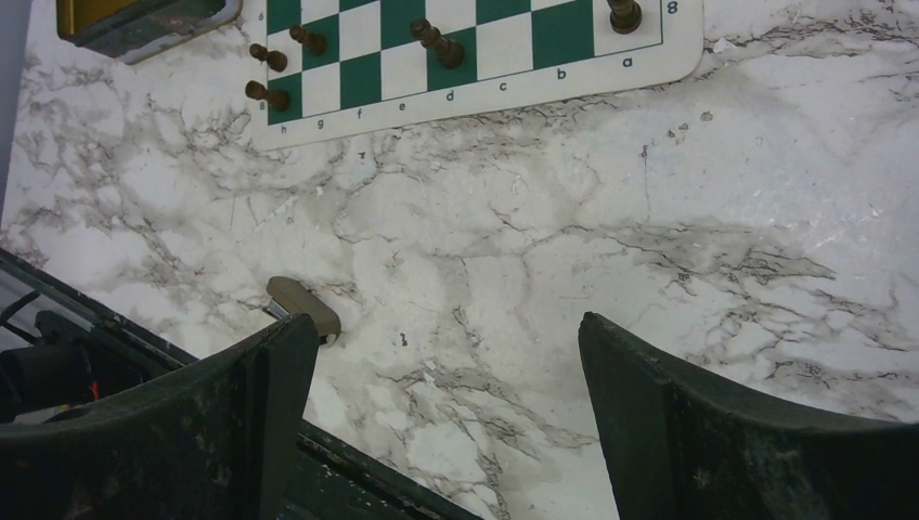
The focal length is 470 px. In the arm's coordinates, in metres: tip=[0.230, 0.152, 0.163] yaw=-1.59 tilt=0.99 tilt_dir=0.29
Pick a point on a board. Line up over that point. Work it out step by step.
Board: at (546, 51)
Where the gripper would land: (560, 304)
Offset right in the image ≈ -0.002 m
Offset up in the image ≈ 0.153 m
Image right, in the arm's axes = (cos(yaw), sin(yaw)) = (cos(-1.59), sin(-1.59)) = (-0.019, -1.000)
Image up, in the arm's axes = (-sin(yaw), cos(yaw)) = (1.000, -0.019)
Move = offset right × image right + offset up × image up = -0.002 × (-0.019, -1.000) + 0.153 × (1.000, -0.019) = (0.153, -0.001) m
Target = tip + move = (0.230, 0.152) + (0.153, -0.001) = (0.383, 0.151) m
Distance to move = √(0.153² + (-0.001)²) = 0.153 m
Lined up before moving (within 0.02 m)? 0.153 ≥ 0.02, so no
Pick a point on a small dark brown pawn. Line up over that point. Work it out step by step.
Small dark brown pawn: at (305, 37)
Where the gripper would land: (560, 304)
Offset right in the image ≈ -0.178 m
Offset up in the image ≈ 0.197 m
Image right, in the arm's axes = (cos(yaw), sin(yaw)) = (cos(-1.59), sin(-1.59)) = (-0.019, -1.000)
Image up, in the arm's axes = (-sin(yaw), cos(yaw)) = (1.000, -0.019)
Move = offset right × image right + offset up × image up = -0.178 × (-0.019, -1.000) + 0.197 × (1.000, -0.019) = (0.200, 0.174) m
Target = tip + move = (0.230, 0.152) + (0.200, 0.174) = (0.430, 0.326) m
Distance to move = √(0.200² + 0.174²) = 0.265 m
Lined up before moving (within 0.02 m)? 0.265 ≥ 0.02, so no
